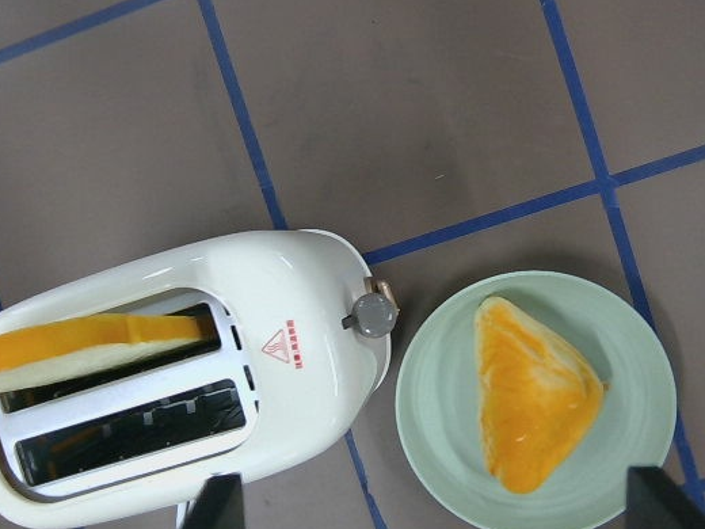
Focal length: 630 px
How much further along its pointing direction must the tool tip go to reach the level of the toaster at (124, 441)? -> About 7.8 in
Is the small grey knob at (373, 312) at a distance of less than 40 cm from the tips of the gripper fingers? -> Yes
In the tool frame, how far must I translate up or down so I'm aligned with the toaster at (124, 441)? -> 2.7 in down
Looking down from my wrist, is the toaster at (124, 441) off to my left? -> Yes
